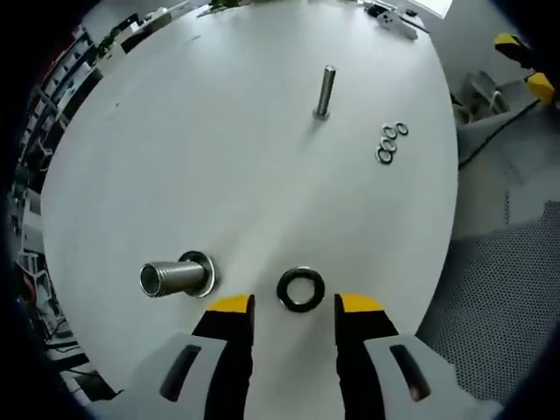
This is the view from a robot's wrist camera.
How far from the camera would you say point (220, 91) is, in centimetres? 18.2
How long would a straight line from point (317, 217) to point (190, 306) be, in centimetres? 13.5
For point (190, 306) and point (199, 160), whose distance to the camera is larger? point (199, 160)
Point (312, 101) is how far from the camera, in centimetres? 17.7
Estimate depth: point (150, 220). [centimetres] 14.5
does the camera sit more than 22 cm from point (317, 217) no
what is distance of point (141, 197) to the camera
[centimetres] 15.1
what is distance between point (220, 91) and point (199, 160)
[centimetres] 10.3
